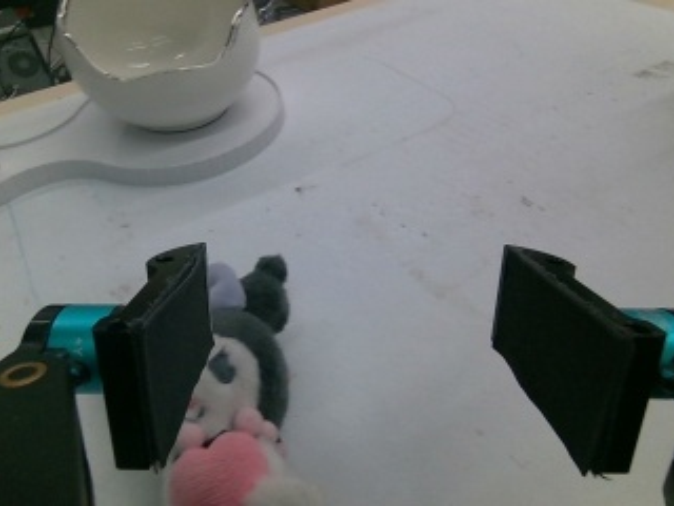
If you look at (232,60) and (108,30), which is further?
(108,30)

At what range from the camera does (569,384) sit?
3.23 inches

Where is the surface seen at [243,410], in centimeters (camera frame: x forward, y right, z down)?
(14.9, -3.1, 5.2)

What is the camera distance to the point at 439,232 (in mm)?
275

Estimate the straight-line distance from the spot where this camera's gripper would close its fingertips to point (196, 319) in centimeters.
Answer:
3.9

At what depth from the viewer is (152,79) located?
27.4cm

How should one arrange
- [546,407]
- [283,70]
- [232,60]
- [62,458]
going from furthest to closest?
1. [283,70]
2. [232,60]
3. [546,407]
4. [62,458]

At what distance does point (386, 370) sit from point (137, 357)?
0.513ft

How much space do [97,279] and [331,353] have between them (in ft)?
0.46

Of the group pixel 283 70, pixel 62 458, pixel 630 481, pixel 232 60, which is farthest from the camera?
pixel 283 70

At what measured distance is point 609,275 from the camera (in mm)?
252

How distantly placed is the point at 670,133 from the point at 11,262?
456mm

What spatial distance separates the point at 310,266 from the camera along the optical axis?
0.26 meters

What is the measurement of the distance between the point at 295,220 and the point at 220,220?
0.05m

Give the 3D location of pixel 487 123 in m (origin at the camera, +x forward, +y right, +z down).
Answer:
(0.362, 0.116, -0.101)

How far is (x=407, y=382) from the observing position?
20.6 centimetres

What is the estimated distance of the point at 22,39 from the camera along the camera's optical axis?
133.7 cm

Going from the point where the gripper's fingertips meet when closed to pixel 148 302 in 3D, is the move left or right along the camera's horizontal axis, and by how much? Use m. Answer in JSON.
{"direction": "left", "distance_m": 0.035}

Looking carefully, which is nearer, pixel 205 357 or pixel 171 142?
pixel 205 357

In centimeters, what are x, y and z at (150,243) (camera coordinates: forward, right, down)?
(26.8, -11.3, -0.6)

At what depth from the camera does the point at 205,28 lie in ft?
1.19

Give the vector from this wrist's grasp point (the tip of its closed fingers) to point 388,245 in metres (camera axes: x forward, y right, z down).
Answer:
(0.154, 0.026, -0.011)

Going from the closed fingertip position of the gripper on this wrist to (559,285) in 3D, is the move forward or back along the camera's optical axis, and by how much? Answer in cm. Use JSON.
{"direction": "back", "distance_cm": 2.8}

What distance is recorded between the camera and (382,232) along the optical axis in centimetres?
27.5

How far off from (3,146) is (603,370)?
39.4cm

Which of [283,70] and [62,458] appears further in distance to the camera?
[283,70]

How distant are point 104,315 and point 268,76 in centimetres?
35.6
